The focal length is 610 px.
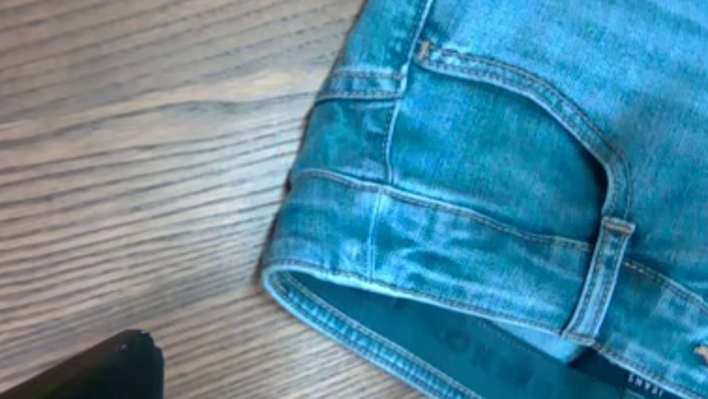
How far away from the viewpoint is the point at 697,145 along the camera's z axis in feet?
0.717

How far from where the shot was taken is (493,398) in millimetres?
245

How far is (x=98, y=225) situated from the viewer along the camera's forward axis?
240mm

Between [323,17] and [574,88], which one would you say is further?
[323,17]

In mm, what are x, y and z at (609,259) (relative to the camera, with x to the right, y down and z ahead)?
(99, 24, 226)

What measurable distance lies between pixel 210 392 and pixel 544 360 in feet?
0.429

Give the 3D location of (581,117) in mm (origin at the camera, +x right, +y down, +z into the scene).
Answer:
(89, -32, 225)

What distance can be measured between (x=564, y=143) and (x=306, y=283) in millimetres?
113

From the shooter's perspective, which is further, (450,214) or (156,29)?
(156,29)

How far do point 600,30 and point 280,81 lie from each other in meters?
0.133

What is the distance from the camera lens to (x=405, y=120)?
23.1 cm

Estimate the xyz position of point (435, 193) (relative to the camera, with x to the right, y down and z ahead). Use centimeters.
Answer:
(3.1, -0.2, 22.9)

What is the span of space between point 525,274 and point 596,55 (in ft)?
0.296

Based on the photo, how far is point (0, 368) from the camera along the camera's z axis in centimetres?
22.8

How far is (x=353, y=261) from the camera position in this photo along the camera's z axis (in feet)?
0.730

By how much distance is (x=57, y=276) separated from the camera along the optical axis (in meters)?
0.235

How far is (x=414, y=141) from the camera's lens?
23.0 cm

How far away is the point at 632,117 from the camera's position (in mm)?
222

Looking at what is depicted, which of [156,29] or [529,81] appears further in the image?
[156,29]

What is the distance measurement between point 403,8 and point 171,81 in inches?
3.82

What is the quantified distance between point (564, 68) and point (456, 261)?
86 millimetres
